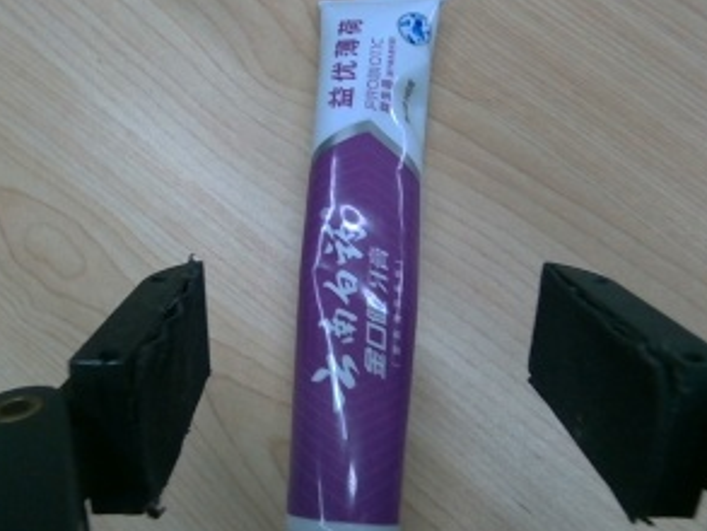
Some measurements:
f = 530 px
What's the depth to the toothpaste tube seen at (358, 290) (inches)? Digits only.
5.8

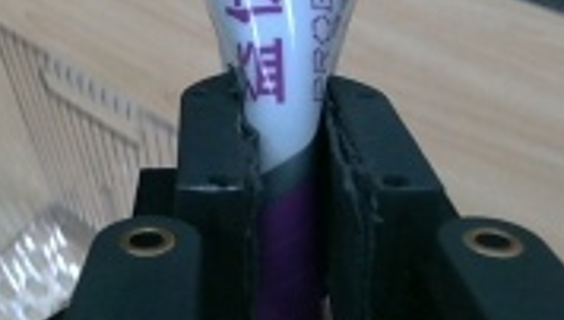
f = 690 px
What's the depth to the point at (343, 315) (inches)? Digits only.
3.4

